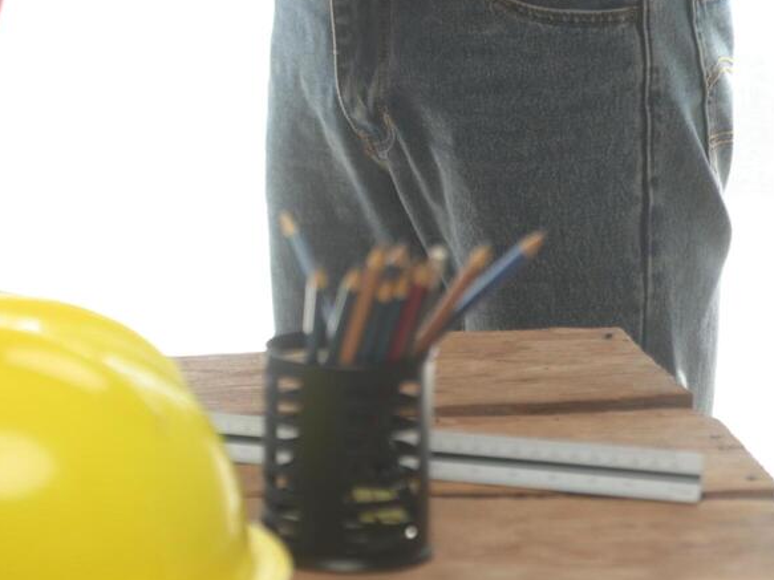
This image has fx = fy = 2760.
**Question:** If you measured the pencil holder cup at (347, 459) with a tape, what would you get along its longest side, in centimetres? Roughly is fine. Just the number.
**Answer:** 12

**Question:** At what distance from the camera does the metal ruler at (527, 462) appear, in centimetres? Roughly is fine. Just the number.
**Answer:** 148

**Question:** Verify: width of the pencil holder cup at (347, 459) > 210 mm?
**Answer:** No.

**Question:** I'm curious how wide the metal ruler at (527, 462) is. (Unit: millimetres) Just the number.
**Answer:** 27

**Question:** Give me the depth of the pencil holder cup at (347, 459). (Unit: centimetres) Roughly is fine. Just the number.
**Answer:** 135

